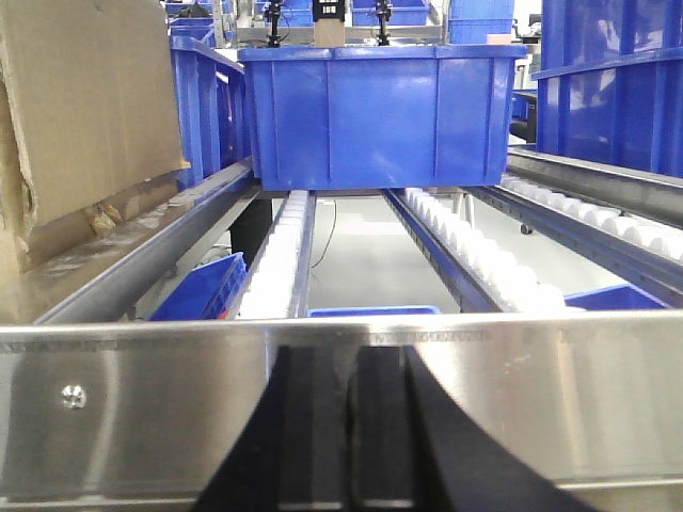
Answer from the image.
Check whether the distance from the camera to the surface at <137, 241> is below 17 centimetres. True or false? False.
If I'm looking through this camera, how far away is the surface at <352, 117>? About 67.0 centimetres.
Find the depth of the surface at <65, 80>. About 32.1 centimetres.
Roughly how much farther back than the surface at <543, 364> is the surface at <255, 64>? About 48.0 centimetres.
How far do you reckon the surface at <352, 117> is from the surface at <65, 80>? About 39.8 centimetres.
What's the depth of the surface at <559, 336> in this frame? About 18.0 centimetres.
